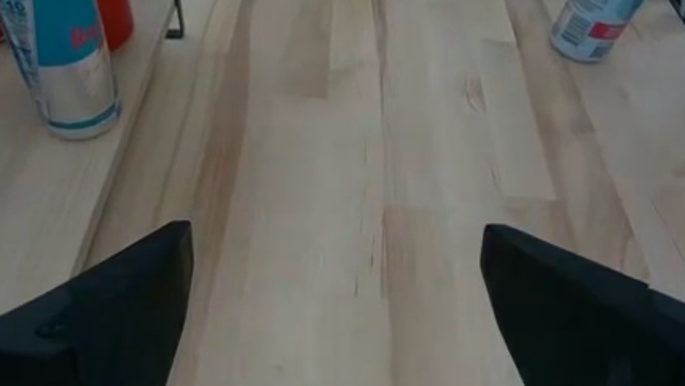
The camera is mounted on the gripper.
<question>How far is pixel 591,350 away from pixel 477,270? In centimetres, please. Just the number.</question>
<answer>28.8</answer>
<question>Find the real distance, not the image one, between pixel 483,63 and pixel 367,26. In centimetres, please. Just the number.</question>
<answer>11.7</answer>
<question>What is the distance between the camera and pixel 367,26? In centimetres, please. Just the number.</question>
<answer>50.5</answer>
